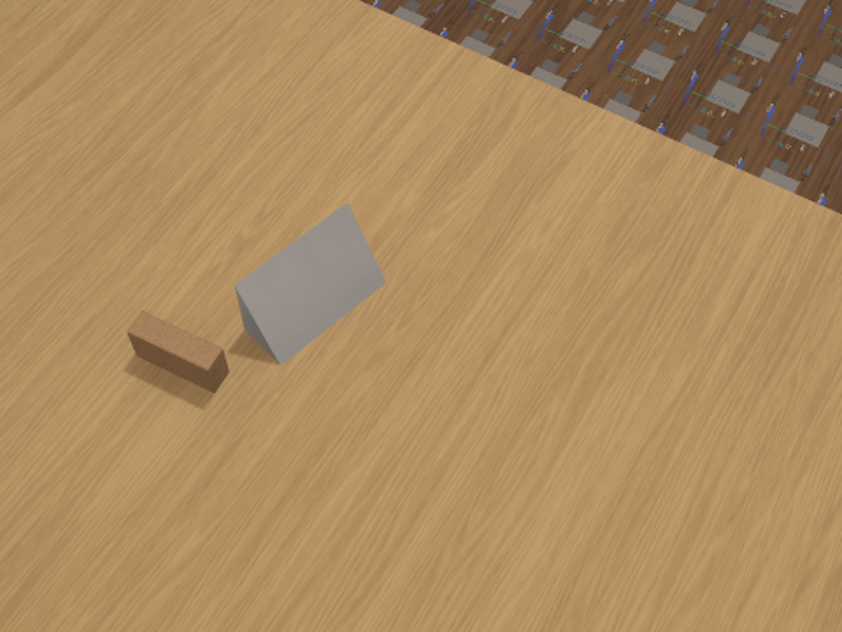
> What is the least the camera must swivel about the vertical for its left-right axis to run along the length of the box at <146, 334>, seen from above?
26°
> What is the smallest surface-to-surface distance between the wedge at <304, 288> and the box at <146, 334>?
30 millimeters
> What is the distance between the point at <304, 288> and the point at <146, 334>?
114 millimeters
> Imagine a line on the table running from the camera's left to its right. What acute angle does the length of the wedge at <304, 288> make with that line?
44°
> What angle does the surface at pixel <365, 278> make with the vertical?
34°
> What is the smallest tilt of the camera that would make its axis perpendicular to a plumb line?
59°
